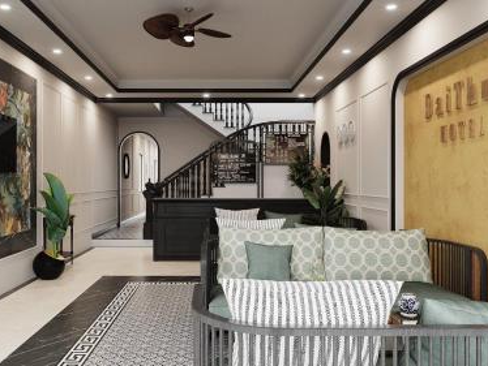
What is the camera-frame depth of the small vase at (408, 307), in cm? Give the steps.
Edges: (408, 292), (408, 319)
Actual span across the line of sight ~ 11.3 cm
Span in pixels = 319 - 292 = 27 px
Focal length ~ 490 px
Distance = focal length * actual span / span in pixels = 490 * 11.3 / 27 = 205.1 cm
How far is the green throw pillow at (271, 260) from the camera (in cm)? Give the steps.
Edges: (247, 260), (291, 260)
Actual span across the line of sight ~ 31.3 cm
Span in pixels = 291 - 247 = 44 px
Distance = focal length * actual span / span in pixels = 490 * 31.3 / 44 = 348.6 cm
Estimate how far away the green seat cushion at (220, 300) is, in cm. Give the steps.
Edges: (218, 285), (229, 319)
Actual span across the line of sight ~ 22.9 cm
Span in pixels = sqrt((229 - 218)**2 + (319 - 285)**2) = 36 px
Distance = focal length * actual span / span in pixels = 490 * 22.9 / 36 = 311.7 cm
